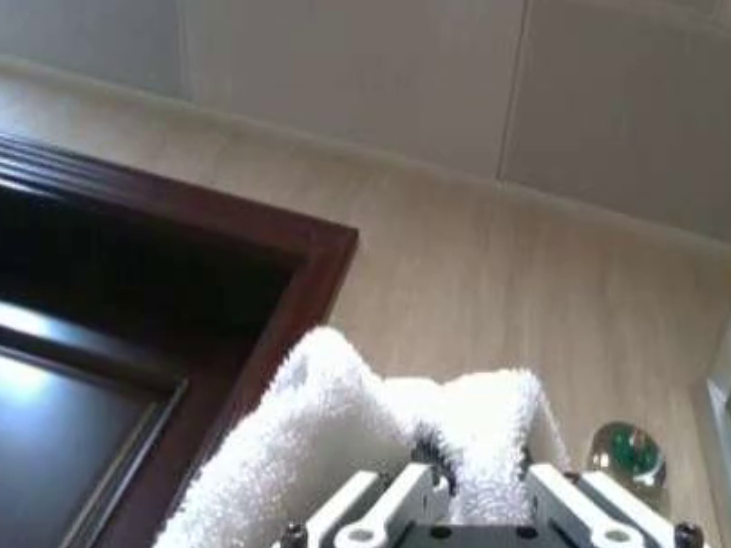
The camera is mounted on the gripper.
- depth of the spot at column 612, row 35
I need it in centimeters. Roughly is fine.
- The z-distance from the camera to the spot at column 612, row 35 is 90 cm.
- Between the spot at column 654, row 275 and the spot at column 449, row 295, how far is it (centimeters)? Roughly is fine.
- The distance separating the spot at column 449, row 295 and the spot at column 654, row 275 is roughly 36 cm.
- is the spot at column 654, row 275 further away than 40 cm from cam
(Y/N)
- Y
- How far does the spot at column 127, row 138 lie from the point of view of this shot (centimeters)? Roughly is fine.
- In camera coordinates, the spot at column 127, row 138 has a depth of 111 cm.
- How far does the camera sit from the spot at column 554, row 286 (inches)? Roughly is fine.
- The z-distance from the camera to the spot at column 554, row 286 is 35 in.
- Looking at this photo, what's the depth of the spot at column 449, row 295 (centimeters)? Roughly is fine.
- In this image, the depth of the spot at column 449, row 295 is roughly 86 cm.
